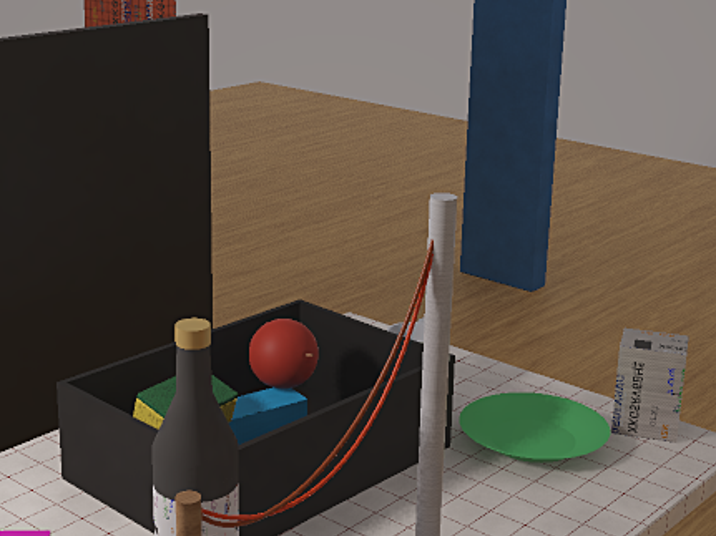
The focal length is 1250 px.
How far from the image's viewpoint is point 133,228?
6.515 ft

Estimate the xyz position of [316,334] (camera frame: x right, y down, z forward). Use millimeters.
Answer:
(-54, 86, 1632)

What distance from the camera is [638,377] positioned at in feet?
5.042

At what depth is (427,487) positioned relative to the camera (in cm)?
116.5

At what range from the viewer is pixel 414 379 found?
1436 millimetres

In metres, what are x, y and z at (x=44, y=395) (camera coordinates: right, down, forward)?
(-0.483, 0.197, 1.923)

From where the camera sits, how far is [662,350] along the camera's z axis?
1520 millimetres

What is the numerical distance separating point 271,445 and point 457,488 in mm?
259

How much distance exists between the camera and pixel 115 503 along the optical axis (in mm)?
1357

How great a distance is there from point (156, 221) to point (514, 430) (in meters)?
0.747

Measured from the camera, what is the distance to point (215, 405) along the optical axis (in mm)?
1090

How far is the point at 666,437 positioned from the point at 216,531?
674 millimetres

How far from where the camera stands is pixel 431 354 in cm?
112.2

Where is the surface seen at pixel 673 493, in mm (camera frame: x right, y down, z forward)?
(357, 256, 1430)

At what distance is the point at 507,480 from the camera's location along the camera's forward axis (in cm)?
144.9
